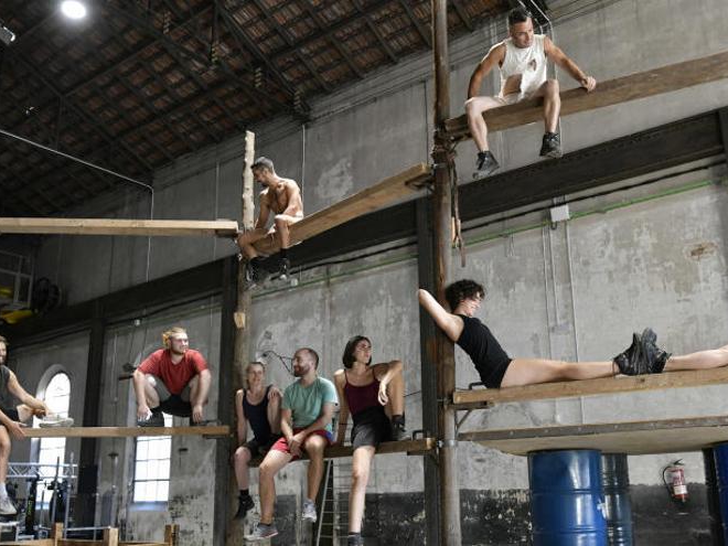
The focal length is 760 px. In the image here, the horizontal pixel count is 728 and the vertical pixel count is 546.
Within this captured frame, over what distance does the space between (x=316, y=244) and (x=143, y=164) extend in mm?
5587

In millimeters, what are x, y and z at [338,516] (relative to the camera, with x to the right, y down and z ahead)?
(-373, 3545, 11122)

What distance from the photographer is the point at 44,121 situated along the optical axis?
15.8m

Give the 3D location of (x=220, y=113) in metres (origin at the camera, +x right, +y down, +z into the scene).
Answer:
(-2.70, -3.01, 14.52)

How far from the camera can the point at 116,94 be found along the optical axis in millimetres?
14735

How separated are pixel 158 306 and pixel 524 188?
8583 millimetres

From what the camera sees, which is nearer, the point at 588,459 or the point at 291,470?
the point at 588,459

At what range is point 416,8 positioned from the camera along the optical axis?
11270 mm

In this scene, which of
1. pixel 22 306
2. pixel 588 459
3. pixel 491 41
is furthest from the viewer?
pixel 22 306

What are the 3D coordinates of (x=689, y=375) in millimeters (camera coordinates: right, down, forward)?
(1892, 596, 4318)

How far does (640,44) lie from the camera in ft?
31.2

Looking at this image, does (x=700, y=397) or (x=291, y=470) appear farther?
(x=291, y=470)

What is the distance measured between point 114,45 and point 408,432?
8.46m

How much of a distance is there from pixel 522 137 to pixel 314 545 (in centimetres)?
661

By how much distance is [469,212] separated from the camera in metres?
10.6

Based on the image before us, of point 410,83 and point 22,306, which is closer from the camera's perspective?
point 410,83

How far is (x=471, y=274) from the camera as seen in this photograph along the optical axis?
35.0 ft

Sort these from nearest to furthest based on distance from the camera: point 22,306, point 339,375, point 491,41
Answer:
1. point 339,375
2. point 491,41
3. point 22,306

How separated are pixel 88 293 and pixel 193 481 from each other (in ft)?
19.5

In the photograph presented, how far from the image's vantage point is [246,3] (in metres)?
12.1

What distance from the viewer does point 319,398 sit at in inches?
258

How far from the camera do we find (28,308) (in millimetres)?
18614

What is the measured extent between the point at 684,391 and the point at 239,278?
506cm
